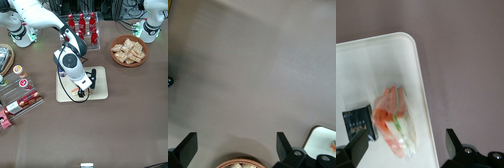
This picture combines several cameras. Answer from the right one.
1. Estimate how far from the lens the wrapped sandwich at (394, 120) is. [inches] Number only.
7.5
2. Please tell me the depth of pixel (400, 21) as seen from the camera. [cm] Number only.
30.4
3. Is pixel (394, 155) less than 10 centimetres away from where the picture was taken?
nope
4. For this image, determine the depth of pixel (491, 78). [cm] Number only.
30.9
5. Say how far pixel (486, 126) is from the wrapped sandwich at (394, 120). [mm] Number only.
222
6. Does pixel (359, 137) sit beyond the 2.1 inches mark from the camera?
yep
